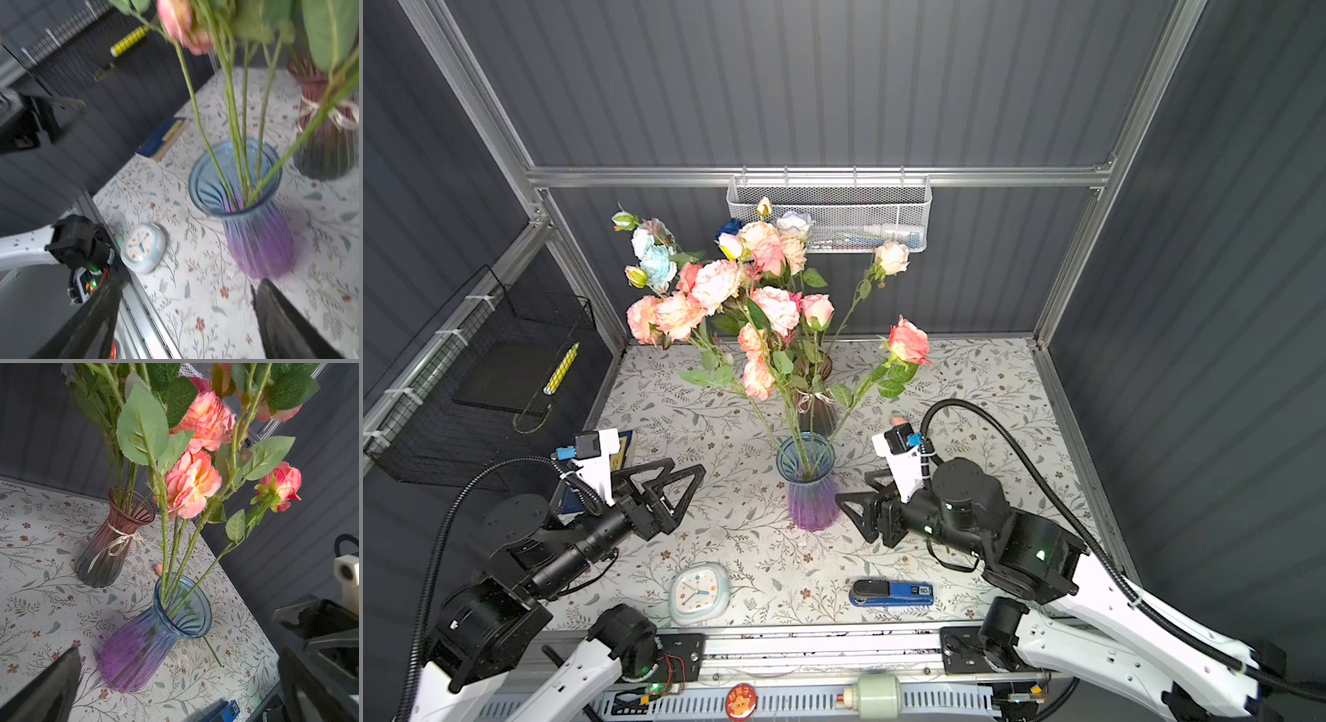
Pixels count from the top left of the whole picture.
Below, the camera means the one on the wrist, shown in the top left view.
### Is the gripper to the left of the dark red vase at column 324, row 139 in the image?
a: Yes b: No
a

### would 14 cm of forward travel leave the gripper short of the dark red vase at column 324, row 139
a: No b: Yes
b

